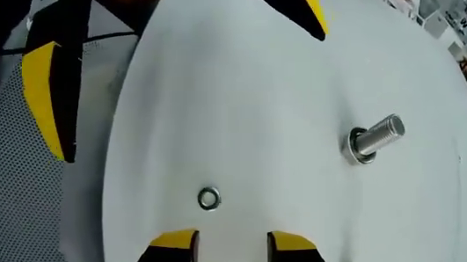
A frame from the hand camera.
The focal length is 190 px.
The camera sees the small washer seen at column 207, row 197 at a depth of 15 cm.
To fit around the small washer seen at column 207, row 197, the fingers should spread 2 cm.
